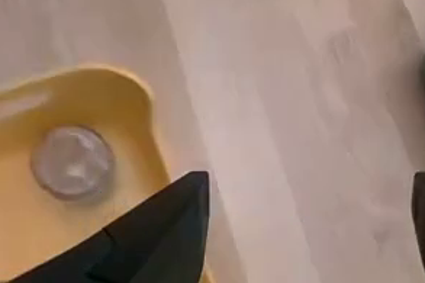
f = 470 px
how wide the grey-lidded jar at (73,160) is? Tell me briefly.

Around 40 millimetres, I'd say.

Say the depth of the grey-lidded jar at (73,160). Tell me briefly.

Somewhere near 237 millimetres.

